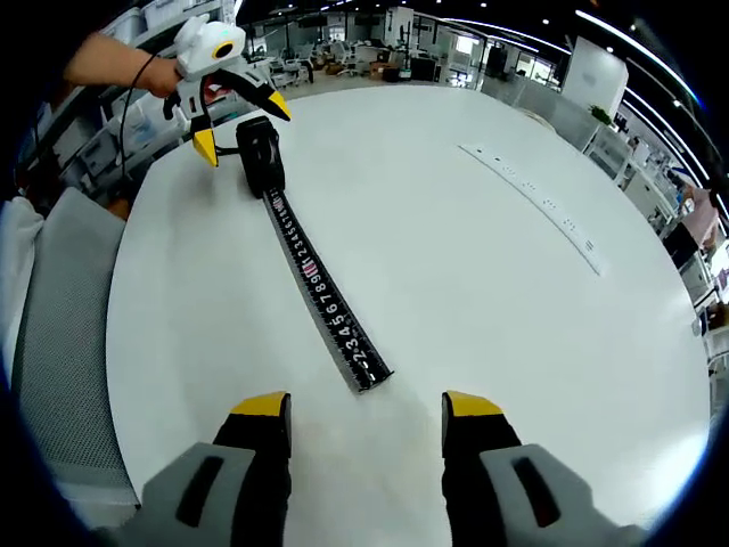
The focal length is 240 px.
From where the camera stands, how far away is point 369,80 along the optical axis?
339.2 cm

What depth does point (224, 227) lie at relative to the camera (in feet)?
0.757

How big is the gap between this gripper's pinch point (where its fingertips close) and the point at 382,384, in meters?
0.031

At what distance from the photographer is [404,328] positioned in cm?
17.8

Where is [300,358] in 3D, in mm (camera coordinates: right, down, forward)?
(-49, 55, 163)

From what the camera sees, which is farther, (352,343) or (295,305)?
(295,305)

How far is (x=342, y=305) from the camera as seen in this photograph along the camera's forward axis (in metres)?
0.168

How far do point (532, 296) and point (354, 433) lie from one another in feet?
0.643

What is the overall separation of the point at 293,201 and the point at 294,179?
0.150 feet

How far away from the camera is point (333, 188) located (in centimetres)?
26.2

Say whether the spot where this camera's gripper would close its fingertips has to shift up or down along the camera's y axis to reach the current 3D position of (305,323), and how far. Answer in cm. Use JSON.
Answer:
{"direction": "up", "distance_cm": 3.1}

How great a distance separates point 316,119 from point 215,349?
445 millimetres

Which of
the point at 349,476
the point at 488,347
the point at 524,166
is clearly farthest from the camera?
the point at 524,166

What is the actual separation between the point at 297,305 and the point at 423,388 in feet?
0.371

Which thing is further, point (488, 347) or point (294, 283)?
point (294, 283)

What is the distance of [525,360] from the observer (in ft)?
0.530

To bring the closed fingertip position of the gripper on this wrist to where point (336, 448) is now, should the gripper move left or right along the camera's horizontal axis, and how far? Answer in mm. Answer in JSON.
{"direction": "left", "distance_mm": 25}

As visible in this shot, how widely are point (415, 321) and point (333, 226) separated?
12.1 cm

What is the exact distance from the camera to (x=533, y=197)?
28.1 cm

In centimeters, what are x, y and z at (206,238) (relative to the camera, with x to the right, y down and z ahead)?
(-18.1, -4.9, 22.3)

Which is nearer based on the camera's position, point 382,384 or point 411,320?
point 382,384

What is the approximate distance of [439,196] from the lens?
261 mm

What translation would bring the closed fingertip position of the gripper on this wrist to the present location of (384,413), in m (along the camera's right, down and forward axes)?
(0.007, 0.026, 0.019)

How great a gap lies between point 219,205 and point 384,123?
12.61 inches

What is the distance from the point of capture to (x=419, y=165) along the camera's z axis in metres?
0.296

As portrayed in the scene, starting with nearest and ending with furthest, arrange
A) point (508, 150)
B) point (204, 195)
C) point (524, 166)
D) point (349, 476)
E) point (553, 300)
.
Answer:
point (349, 476)
point (553, 300)
point (204, 195)
point (524, 166)
point (508, 150)

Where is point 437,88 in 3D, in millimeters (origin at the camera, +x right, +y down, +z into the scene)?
(244, -684, 619)
